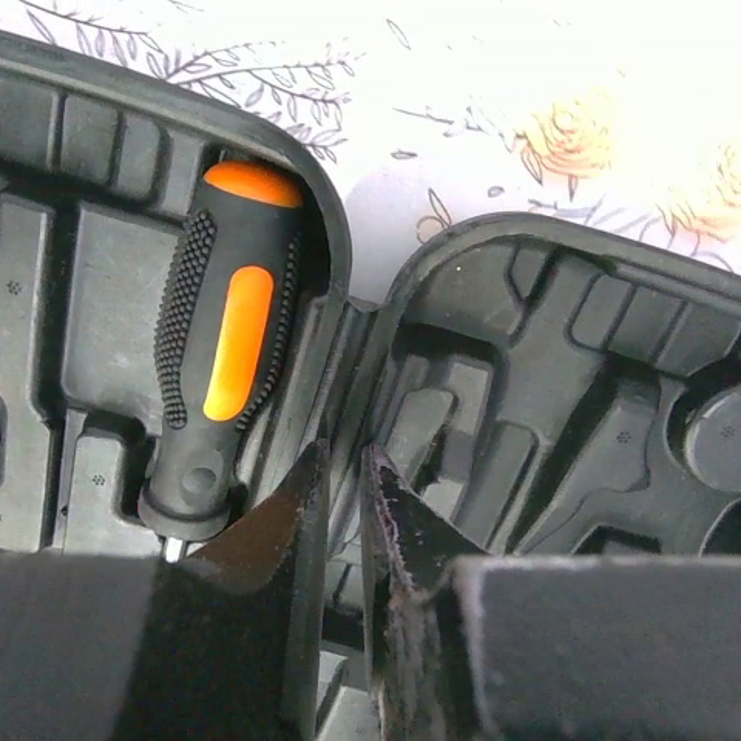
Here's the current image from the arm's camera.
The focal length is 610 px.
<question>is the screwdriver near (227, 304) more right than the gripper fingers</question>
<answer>No.</answer>
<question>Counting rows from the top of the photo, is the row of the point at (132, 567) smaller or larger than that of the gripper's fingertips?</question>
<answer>Larger.</answer>
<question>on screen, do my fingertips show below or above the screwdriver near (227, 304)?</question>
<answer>Below.</answer>
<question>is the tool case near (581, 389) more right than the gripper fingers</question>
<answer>Yes.</answer>
